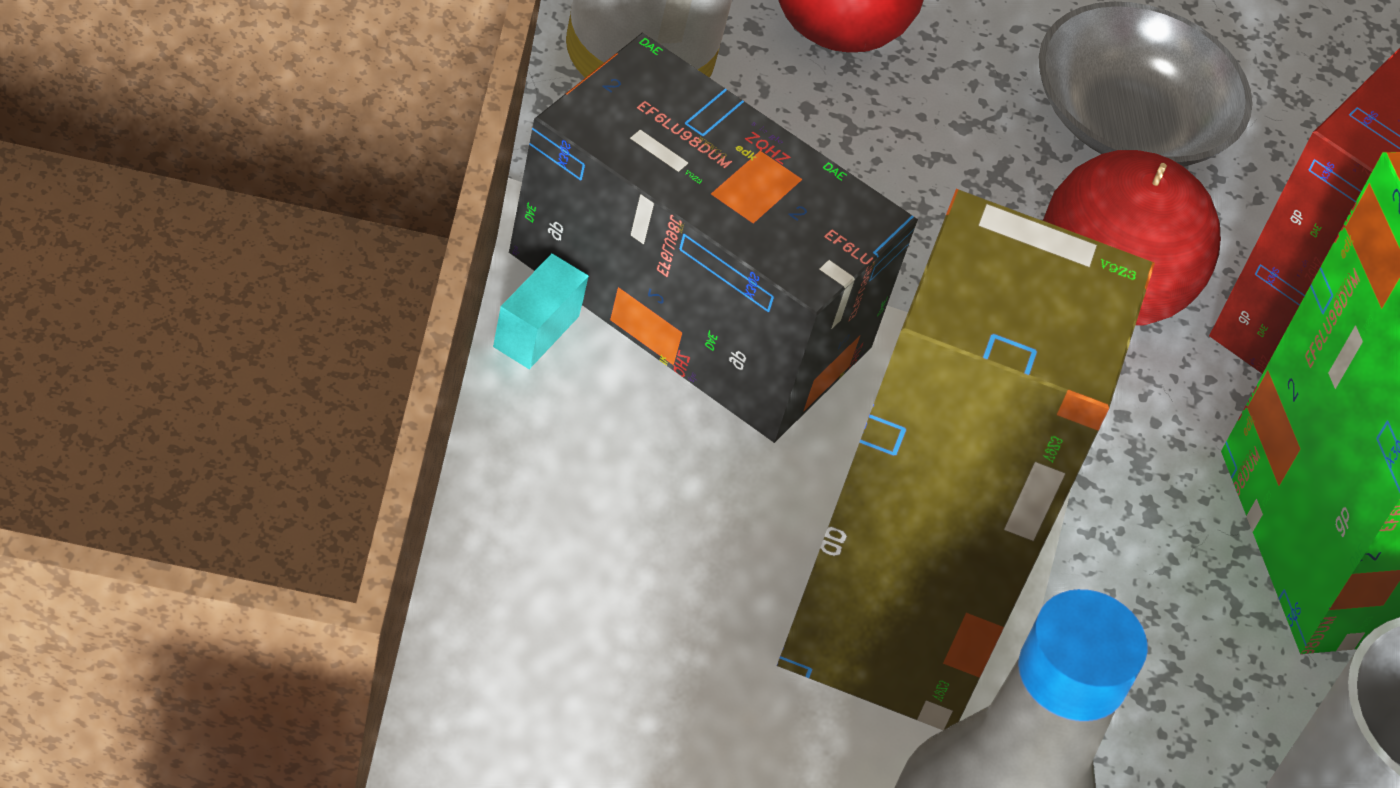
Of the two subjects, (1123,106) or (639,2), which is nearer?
(639,2)

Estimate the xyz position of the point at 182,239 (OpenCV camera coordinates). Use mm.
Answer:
(-195, -58, 1045)

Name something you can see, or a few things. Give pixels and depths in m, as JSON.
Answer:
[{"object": "bowl", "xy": [1144, 82], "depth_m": 1.195}]

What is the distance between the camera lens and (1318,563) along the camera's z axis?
1007 mm

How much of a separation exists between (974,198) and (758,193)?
15.5cm

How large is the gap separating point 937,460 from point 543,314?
211 millimetres

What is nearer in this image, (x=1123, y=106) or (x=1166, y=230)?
(x=1166, y=230)

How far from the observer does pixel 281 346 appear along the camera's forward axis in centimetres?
102.2

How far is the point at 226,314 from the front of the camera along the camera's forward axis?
3.368 feet

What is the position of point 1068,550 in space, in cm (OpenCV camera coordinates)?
(13.7, 5.8, 103.6)

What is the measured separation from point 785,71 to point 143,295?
0.296 metres

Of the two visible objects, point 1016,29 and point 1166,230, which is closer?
point 1166,230

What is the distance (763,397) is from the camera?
3.366 feet

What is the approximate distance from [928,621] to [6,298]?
35.7 centimetres

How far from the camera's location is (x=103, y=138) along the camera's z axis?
1050 millimetres

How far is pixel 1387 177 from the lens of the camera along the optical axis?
944 millimetres

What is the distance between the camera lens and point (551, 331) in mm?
1038

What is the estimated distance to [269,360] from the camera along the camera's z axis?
1.017m
